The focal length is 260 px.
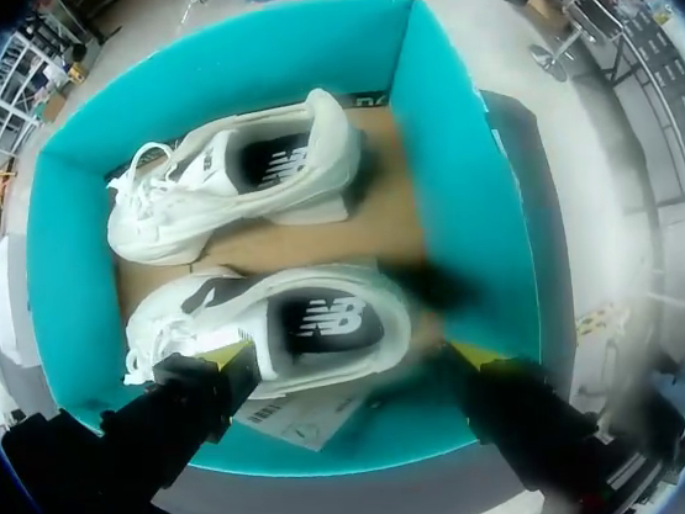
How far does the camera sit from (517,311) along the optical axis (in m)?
0.116

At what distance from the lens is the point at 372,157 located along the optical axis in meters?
0.252

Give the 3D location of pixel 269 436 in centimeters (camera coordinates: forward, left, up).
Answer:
(13.0, 4.6, -11.2)

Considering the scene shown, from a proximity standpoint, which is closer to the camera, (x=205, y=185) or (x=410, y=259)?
(x=205, y=185)

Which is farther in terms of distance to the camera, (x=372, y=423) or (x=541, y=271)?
(x=541, y=271)

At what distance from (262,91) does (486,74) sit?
306 mm

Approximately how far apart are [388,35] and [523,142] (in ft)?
0.753

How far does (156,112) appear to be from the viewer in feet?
0.585

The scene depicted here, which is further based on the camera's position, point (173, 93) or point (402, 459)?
point (173, 93)

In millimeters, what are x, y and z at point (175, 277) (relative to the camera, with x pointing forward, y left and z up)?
(251, 188, -24)

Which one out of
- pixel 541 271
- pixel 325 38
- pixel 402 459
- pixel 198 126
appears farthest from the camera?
pixel 541 271

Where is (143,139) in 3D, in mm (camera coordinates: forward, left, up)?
(210, 229, 131)

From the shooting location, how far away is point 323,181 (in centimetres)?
17.3

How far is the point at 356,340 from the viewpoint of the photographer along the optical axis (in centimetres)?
20.3

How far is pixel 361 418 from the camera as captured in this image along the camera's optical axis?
14.3 cm

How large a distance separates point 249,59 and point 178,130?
12.5 cm

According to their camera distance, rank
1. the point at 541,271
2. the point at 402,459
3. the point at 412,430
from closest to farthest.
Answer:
the point at 402,459
the point at 412,430
the point at 541,271

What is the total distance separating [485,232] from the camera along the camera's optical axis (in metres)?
0.138

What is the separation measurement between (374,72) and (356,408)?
0.931 feet

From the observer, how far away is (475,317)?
16.9cm

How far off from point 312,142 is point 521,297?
0.147 metres

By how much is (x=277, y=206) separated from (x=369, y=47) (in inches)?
6.18

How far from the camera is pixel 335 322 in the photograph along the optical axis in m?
0.206
